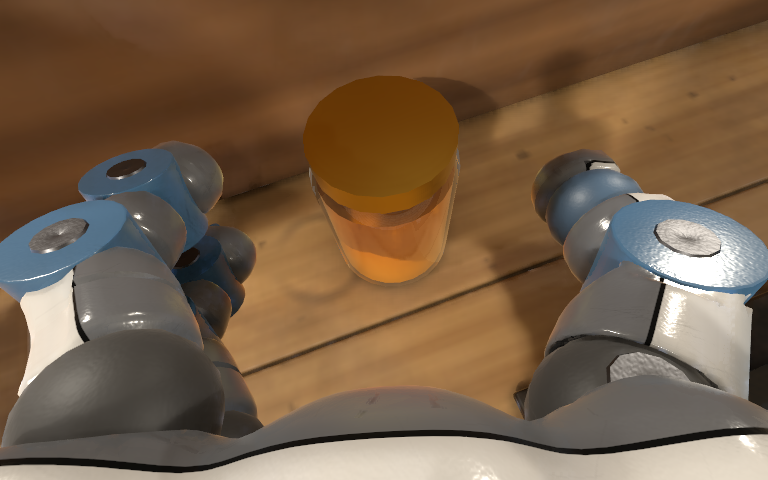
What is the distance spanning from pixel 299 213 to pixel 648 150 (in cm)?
26.4

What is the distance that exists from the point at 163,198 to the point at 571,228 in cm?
10.1

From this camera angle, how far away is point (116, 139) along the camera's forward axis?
0.669ft

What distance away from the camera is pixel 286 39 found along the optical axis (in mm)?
188

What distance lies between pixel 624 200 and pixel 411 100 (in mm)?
106

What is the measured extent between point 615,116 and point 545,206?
9.54 inches

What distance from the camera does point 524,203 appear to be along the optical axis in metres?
0.257

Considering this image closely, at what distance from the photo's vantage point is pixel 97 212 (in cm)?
7.2

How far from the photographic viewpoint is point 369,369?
0.216m

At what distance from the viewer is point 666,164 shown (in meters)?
0.262

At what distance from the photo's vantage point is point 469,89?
265 millimetres

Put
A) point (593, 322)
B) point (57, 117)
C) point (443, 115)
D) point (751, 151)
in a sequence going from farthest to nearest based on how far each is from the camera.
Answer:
point (751, 151)
point (57, 117)
point (443, 115)
point (593, 322)

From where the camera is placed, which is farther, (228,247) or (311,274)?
(311,274)

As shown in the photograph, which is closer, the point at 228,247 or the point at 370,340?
the point at 228,247

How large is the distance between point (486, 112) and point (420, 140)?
0.169m

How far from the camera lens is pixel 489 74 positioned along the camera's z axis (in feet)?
0.848

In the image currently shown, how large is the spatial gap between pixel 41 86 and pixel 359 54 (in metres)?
0.156

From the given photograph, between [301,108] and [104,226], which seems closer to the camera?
[104,226]

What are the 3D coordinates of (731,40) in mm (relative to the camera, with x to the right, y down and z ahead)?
(299, -172, 310)

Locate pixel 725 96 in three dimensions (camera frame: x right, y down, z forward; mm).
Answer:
(270, -113, 285)

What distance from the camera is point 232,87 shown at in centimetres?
20.1

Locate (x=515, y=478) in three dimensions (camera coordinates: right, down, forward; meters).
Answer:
(0.011, 0.020, 0.031)

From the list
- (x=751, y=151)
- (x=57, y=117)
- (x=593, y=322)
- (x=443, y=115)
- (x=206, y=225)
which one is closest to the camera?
(x=593, y=322)
